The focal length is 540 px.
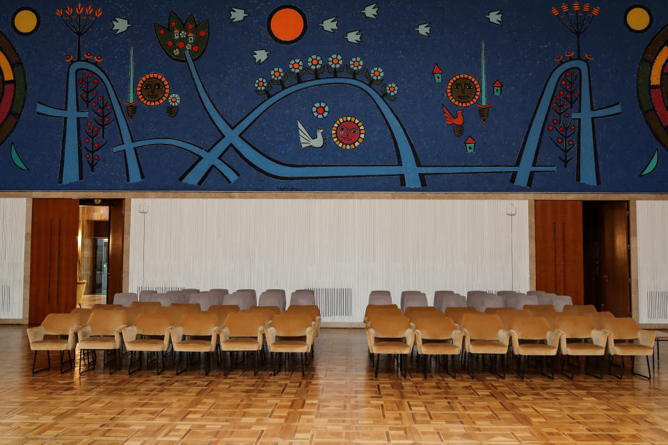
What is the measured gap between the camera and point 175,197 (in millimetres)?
13820

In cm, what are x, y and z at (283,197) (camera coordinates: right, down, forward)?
(-129, -63, 1376)

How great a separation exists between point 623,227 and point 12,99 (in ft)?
53.2

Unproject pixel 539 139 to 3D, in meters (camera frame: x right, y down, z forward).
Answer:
(5.27, -2.13, 13.82)

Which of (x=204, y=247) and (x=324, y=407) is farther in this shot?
(x=204, y=247)

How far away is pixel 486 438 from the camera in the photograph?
16.3 ft

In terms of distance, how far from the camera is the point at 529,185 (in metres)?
13.8

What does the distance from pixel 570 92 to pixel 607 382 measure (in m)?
8.97

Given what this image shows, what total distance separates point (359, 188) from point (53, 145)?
7951 millimetres

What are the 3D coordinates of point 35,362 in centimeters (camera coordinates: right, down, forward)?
(-448, 211, 811)

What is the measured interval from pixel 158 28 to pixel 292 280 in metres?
7.43

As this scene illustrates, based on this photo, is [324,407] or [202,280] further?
[202,280]

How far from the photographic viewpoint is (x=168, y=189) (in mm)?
13883

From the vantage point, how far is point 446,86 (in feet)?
45.6

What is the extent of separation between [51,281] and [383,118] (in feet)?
31.0

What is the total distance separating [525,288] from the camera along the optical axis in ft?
44.5

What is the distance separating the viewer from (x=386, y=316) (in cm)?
796

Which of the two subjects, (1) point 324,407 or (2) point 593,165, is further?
(2) point 593,165

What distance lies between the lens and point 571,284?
45.4 feet

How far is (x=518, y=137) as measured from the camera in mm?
13844

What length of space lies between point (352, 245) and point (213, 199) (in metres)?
3.72
